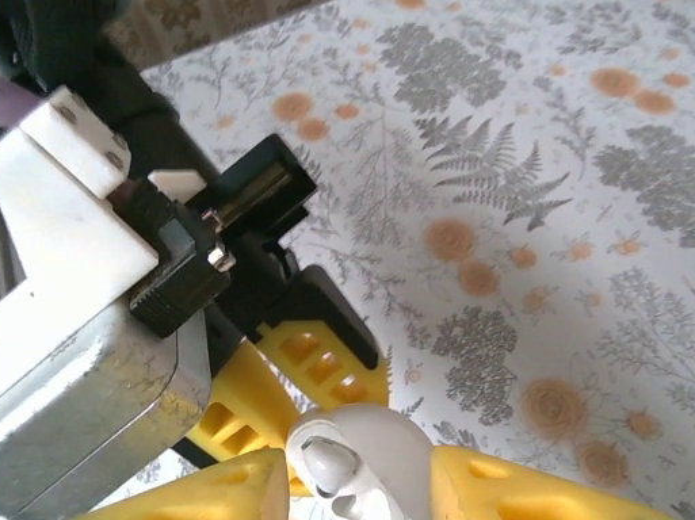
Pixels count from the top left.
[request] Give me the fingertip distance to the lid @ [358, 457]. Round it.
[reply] 7 centimetres.
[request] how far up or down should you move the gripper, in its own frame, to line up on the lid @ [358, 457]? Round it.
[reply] 5 centimetres down.
